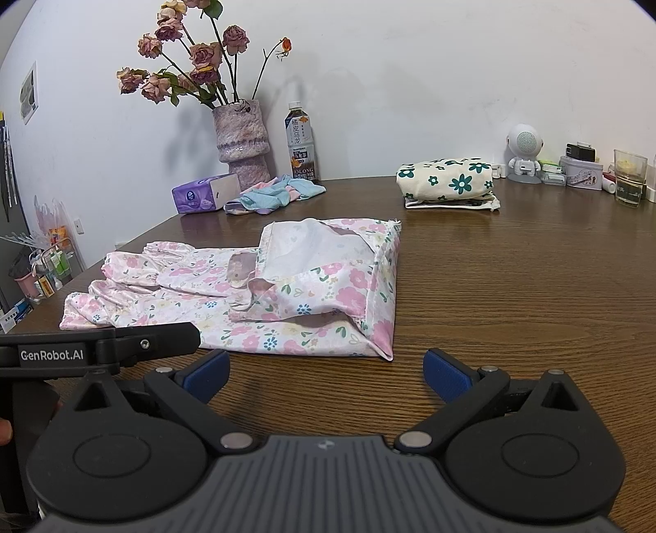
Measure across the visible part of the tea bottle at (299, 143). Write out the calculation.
Real size ≈ 6.4 cm
Opposite edges: (287, 145), (314, 141)
Size in the image = √((314 - 287)² + (145 - 141)²) = 27 px
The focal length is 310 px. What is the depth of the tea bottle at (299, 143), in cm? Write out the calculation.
Depth = focal length × real size / size in the image = 310 × 6.4 / 27 = 73.5 cm
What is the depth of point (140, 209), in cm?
105.2
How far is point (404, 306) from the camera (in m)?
0.233
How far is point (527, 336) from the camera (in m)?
0.176
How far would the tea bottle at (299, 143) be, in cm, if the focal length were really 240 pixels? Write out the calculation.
Depth = focal length × real size / size in the image = 240 × 6.4 / 27 = 56.9 cm
